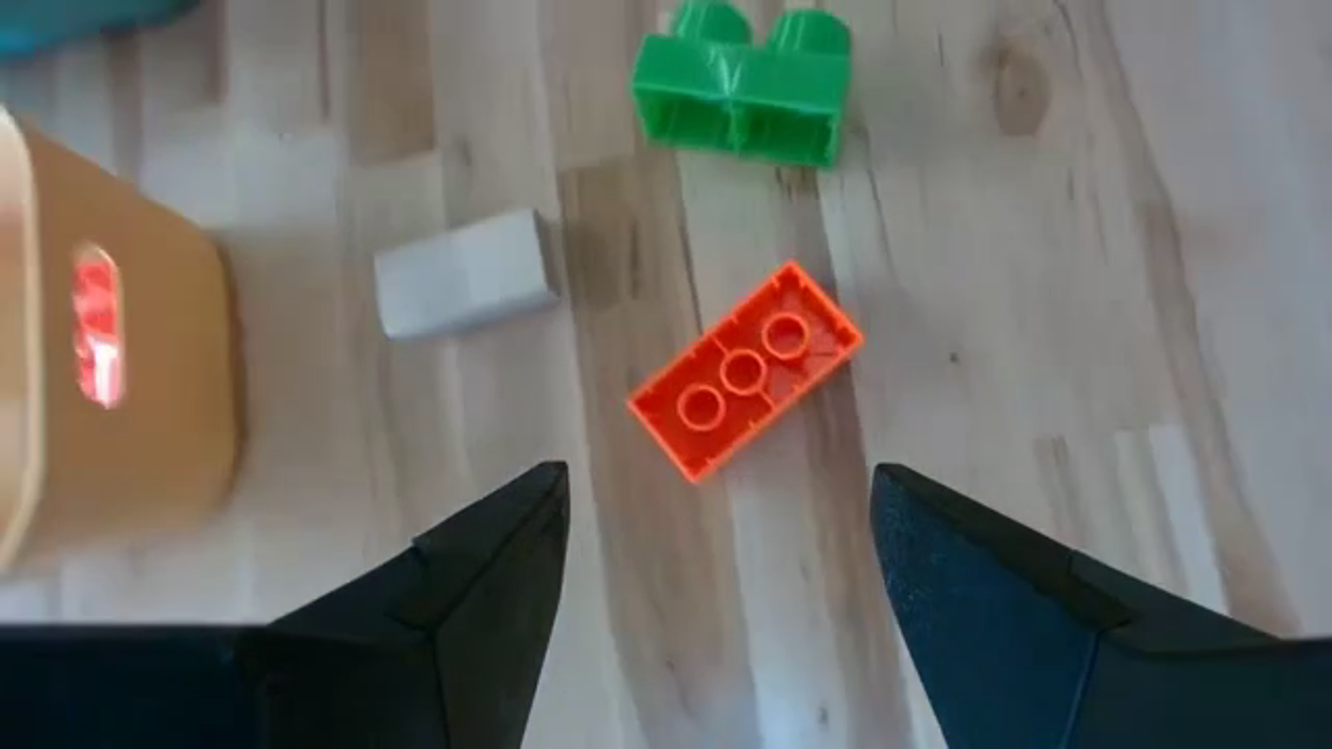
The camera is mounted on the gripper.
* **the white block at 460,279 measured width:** 32 millimetres
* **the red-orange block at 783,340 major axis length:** 64 millimetres
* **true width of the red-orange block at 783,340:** 32 millimetres
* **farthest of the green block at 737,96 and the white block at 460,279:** The white block
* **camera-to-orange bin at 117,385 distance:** 199 millimetres
